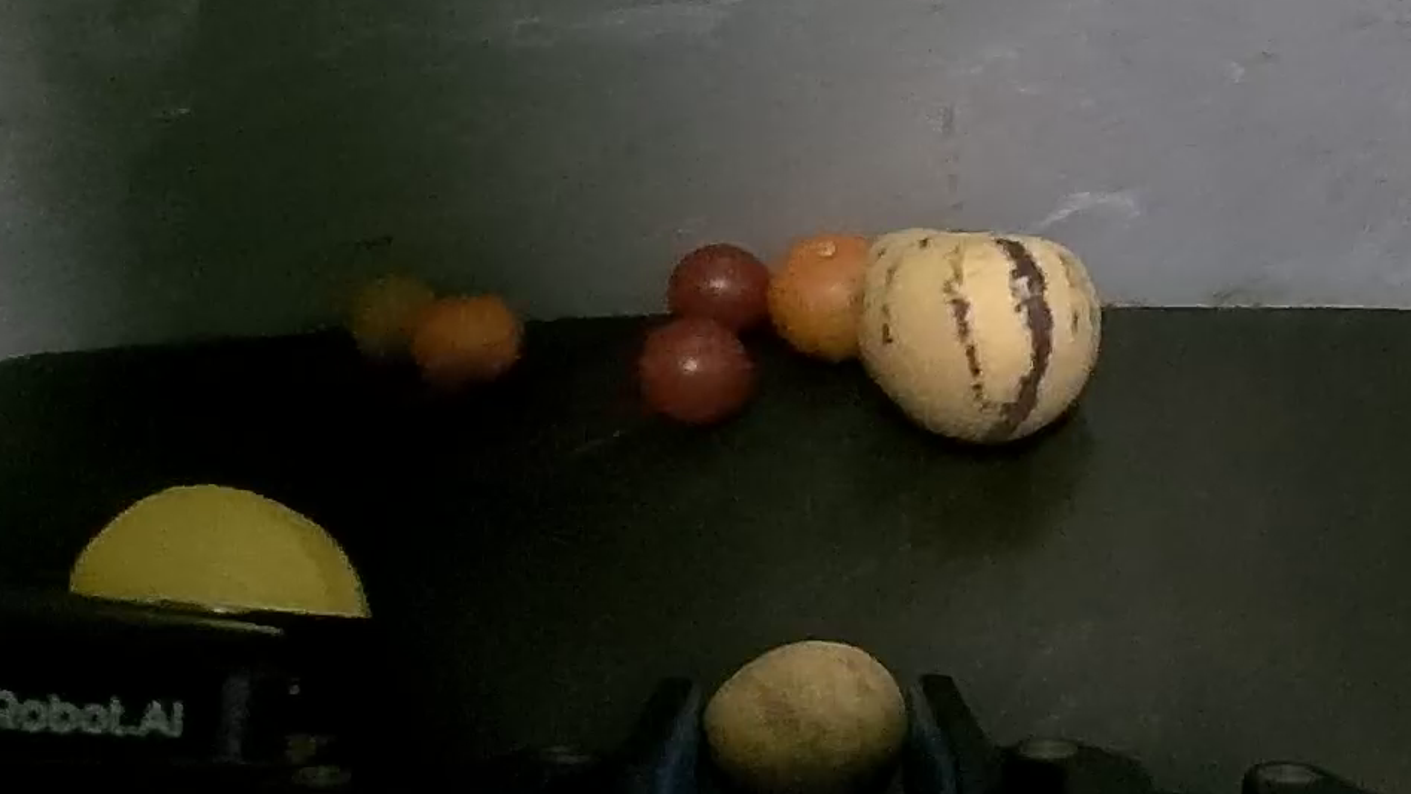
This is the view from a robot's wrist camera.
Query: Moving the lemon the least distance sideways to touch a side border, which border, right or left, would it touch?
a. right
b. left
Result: b.
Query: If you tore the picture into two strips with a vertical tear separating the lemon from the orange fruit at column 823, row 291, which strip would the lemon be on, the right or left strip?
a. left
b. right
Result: a.
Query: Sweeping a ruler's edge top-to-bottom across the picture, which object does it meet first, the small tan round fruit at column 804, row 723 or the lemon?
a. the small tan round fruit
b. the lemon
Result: b.
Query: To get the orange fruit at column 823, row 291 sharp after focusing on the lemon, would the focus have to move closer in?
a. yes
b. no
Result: b.
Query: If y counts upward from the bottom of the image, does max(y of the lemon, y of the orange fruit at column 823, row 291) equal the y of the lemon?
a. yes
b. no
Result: b.
